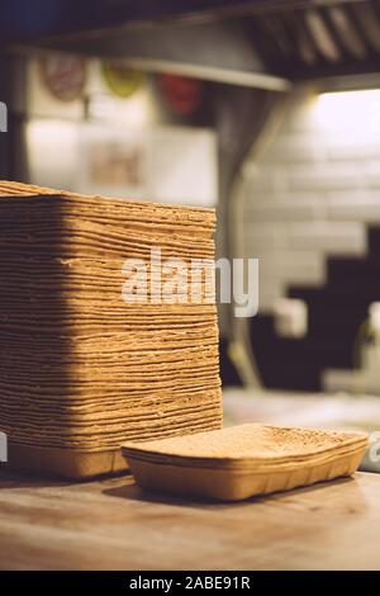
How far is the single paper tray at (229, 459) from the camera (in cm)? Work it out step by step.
Endpoints: (135, 480), (368, 442)
Real span: about 26.9 cm
Span in pixels = sqrt((368 - 135)^2 + (480 - 442)^2) = 236 px
Focal length: about 1080 px
Distance from the camera = focal length * real span / span in pixels = 1080 * 26.9 / 236 = 123.1 cm
